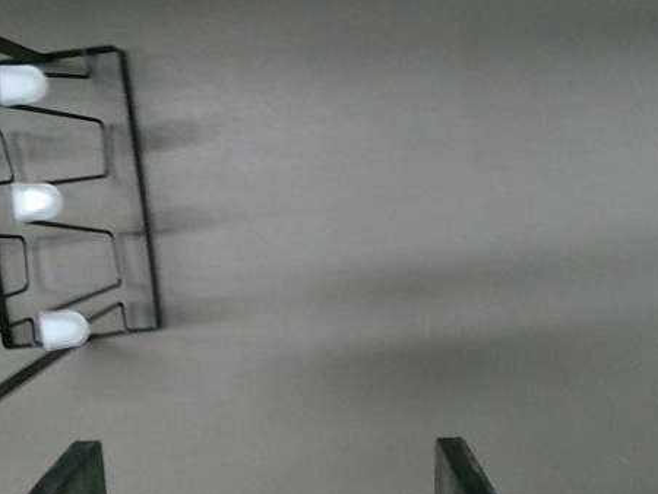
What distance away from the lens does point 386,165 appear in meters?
0.452

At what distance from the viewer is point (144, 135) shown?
17.56 inches

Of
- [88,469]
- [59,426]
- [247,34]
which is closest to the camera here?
[88,469]

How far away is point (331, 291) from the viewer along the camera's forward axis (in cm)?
46.1

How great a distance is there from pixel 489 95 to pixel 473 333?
0.190 meters

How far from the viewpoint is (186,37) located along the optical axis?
439 millimetres

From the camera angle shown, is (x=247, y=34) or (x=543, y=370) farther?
(x=543, y=370)

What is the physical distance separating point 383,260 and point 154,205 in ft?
0.623

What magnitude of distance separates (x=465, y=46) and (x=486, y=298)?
0.199 meters

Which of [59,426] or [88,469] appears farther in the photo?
[59,426]

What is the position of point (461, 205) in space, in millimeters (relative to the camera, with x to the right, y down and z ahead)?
(105, -33, 456)

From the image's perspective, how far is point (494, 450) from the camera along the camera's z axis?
47.7 centimetres

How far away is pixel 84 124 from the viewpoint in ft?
1.457

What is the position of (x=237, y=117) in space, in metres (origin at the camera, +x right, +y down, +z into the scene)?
(-0.072, -0.102, 0.446)

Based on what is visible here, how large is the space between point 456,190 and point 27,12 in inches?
14.36

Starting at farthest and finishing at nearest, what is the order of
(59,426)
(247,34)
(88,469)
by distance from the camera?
(59,426)
(247,34)
(88,469)

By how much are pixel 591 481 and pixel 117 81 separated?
0.512 m

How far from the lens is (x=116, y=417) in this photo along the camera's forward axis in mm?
469

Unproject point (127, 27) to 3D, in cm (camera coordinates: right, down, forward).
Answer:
(-15.6, -17.1, 43.7)

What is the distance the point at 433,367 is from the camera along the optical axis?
0.469 m

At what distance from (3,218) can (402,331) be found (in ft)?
1.111

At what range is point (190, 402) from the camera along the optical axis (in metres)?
0.468
